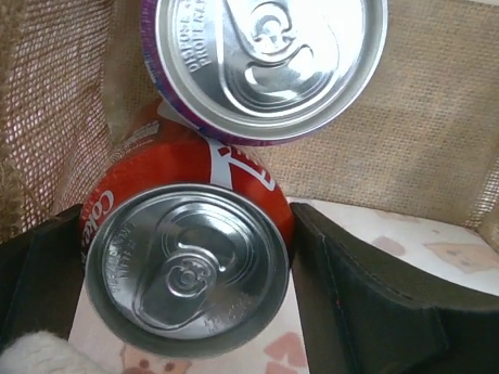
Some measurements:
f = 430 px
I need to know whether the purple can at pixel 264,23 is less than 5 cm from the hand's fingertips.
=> No.
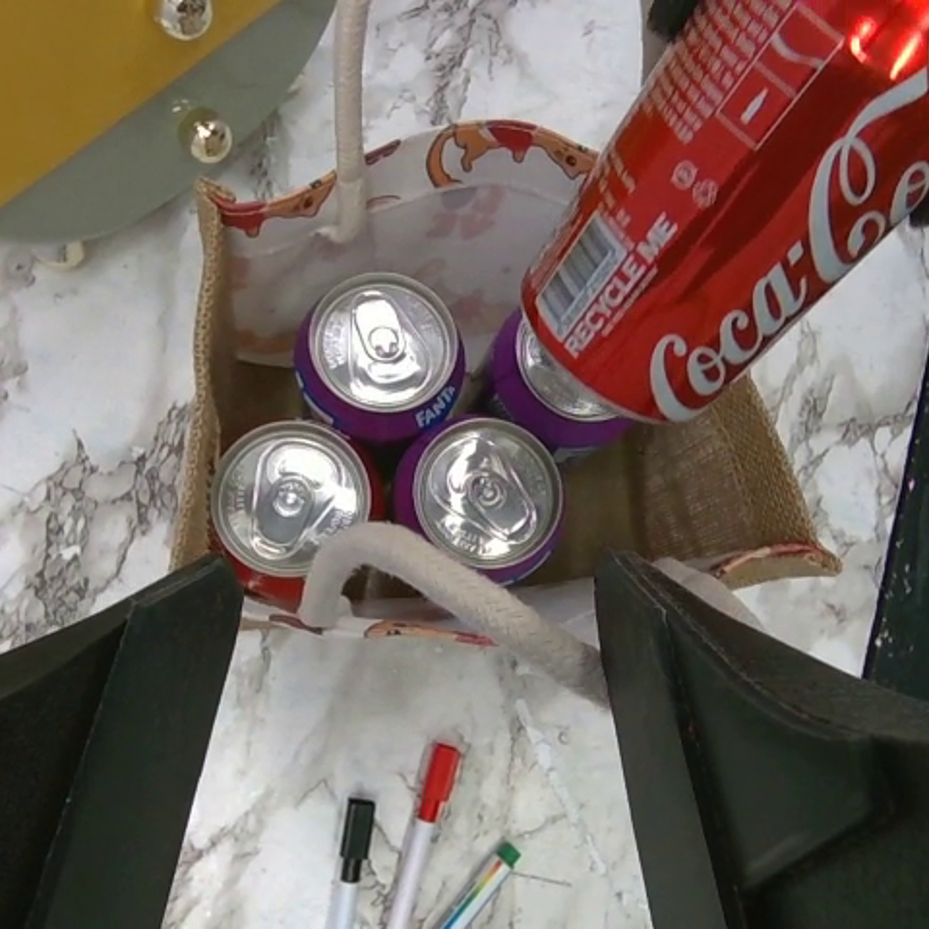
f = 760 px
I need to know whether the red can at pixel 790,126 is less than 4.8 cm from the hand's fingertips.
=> No.
